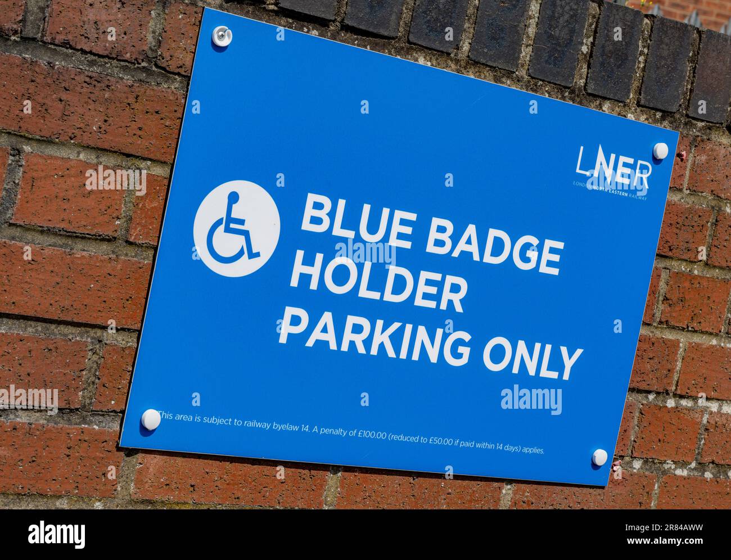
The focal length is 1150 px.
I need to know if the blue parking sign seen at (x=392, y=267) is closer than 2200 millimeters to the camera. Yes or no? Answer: yes
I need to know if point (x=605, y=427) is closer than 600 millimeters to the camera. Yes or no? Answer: no
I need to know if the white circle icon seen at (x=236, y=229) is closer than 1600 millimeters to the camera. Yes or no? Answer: yes
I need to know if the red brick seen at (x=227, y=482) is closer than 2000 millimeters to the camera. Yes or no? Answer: yes
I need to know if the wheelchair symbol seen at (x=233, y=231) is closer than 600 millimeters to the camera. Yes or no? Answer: no
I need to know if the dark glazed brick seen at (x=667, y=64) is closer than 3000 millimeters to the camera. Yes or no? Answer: yes
